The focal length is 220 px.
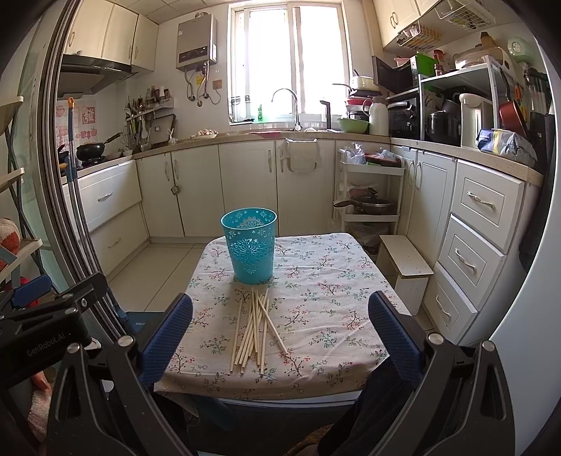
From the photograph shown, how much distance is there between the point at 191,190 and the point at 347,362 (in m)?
1.41

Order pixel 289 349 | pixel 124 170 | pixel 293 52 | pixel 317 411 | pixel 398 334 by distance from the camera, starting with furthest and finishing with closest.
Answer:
1. pixel 293 52
2. pixel 124 170
3. pixel 317 411
4. pixel 289 349
5. pixel 398 334

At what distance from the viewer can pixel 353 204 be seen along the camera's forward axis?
1146mm

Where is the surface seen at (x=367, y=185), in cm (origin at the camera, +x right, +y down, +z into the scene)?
(53.6, -30.9, 123.4)

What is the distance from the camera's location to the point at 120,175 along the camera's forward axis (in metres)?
1.15

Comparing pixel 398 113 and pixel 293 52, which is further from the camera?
pixel 293 52

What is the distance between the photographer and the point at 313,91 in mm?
1546

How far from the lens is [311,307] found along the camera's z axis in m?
0.43

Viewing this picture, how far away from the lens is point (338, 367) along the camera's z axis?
0.29 m

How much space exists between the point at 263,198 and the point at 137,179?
1.00 m

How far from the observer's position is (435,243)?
77.1 cm

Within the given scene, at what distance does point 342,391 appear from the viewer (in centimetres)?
27.6

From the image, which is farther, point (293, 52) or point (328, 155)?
point (293, 52)

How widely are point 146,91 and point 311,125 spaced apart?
165.4 cm

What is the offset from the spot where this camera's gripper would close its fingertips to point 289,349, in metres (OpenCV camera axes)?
(0.015, 0.162, 0.210)

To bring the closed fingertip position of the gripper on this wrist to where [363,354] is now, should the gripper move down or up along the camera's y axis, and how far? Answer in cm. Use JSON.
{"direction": "down", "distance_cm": 16.6}

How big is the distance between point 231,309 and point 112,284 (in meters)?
1.26

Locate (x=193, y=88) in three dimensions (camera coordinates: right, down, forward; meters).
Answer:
(-0.779, -1.313, 1.487)

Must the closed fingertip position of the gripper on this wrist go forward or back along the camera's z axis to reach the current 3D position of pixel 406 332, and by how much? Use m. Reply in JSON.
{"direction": "back", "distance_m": 0.058}

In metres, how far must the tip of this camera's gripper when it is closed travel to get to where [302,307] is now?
0.33

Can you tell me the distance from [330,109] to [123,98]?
6.433 ft

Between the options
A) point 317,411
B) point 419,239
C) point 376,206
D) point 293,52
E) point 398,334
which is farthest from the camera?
point 293,52

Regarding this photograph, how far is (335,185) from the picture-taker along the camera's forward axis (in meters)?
1.31

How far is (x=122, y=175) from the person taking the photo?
1.16m

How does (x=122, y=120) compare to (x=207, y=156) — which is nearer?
(x=207, y=156)

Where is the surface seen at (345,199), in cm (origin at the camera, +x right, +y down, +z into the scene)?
(34.5, -19.0, 110.7)

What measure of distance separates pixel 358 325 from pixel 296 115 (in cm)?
161.7
